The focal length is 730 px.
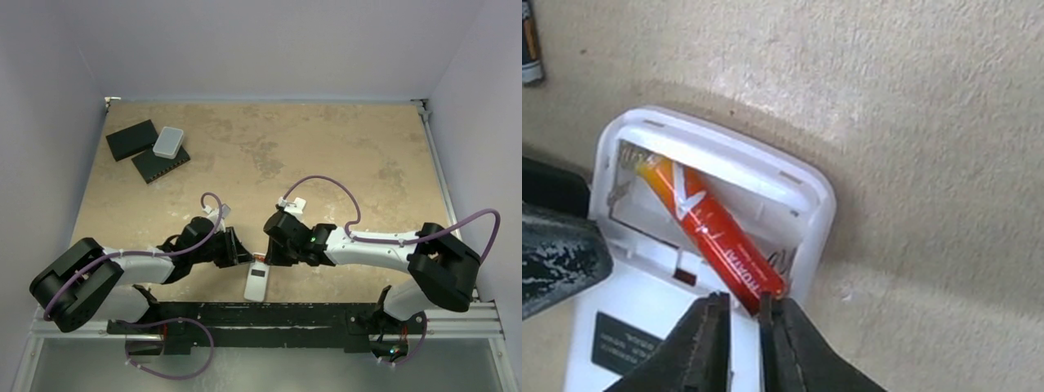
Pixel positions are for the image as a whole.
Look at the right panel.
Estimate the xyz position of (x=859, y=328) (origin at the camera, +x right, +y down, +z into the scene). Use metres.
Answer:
(0.018, 0.031, 0.174)

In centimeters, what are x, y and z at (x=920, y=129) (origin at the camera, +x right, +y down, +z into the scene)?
(2.8, -1.3, 14.9)

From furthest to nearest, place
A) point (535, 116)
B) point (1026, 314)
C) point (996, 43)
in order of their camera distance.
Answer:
point (535, 116)
point (1026, 314)
point (996, 43)

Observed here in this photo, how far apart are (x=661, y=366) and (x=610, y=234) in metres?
0.074

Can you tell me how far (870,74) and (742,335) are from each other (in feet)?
0.214

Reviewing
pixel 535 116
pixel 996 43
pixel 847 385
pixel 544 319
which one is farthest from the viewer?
pixel 544 319

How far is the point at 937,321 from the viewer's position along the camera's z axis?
16.5 centimetres

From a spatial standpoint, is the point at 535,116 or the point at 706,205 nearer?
the point at 706,205

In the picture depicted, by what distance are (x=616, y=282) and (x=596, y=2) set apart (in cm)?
6.6

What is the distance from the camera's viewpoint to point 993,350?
164 millimetres

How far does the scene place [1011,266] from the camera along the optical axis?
0.154 m

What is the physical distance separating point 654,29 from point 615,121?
2.3cm

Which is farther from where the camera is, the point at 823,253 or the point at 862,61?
the point at 823,253

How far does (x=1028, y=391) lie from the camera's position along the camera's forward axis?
16.4 cm

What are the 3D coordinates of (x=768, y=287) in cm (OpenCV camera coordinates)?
(-0.3, 1.9, 15.7)

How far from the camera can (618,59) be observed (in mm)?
168

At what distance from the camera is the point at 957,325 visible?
0.164 meters

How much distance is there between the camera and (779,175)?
0.509 ft

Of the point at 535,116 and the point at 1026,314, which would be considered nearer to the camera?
the point at 1026,314

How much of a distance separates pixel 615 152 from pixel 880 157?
0.195ft

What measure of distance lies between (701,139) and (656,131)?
0.033 ft

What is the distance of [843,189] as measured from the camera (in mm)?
161

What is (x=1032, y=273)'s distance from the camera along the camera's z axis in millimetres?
153
